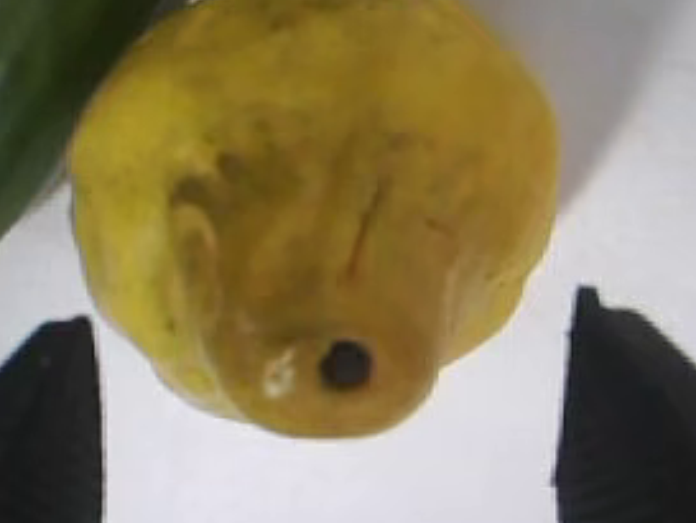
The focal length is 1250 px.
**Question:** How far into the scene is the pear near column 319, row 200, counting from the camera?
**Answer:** 0.148 m

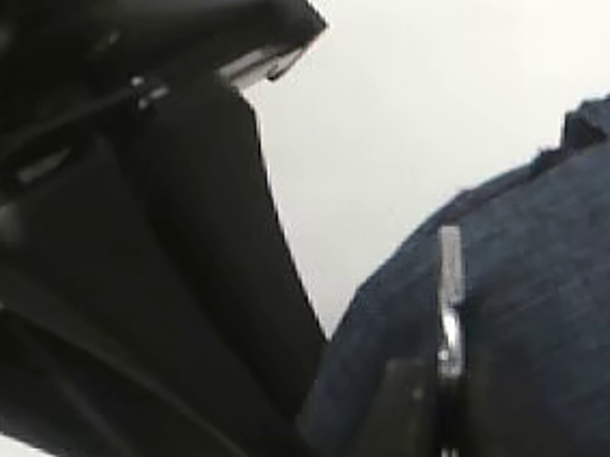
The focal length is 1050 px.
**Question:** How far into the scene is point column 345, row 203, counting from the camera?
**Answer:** 0.417 m

